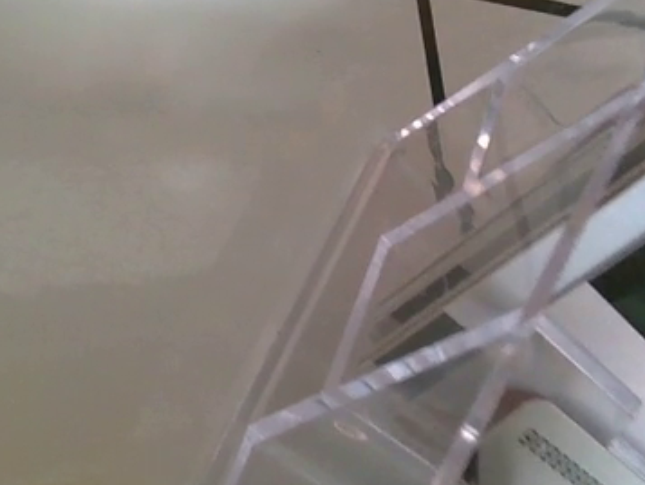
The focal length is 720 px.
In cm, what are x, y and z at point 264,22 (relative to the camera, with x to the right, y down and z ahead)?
(-1.0, -3.9, 13.0)

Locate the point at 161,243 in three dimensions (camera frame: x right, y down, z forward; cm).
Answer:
(-2.5, 0.0, 11.1)

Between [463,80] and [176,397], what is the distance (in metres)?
0.093

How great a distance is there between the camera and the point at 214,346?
113 millimetres

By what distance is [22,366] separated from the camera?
97 millimetres

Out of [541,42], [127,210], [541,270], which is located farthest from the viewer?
[541,42]

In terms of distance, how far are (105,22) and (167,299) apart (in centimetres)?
4.4

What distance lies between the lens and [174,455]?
10.6 cm

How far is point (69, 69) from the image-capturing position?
0.108 m

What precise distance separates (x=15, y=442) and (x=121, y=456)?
0.048ft

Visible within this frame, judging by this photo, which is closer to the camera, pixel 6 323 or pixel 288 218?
pixel 6 323

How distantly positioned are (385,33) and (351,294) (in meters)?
0.055

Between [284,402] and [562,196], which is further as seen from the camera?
[284,402]

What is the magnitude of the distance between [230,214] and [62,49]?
3.5 cm

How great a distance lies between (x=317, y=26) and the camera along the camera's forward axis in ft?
0.447

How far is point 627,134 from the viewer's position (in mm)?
88

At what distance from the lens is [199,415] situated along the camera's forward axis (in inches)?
4.32

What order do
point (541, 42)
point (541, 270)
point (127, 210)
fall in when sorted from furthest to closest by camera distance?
point (541, 42)
point (127, 210)
point (541, 270)

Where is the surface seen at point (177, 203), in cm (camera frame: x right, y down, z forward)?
(-2.3, -0.6, 11.4)

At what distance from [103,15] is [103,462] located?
67mm

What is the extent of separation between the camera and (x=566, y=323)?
9.0 centimetres

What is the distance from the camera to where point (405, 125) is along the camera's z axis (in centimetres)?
14.5
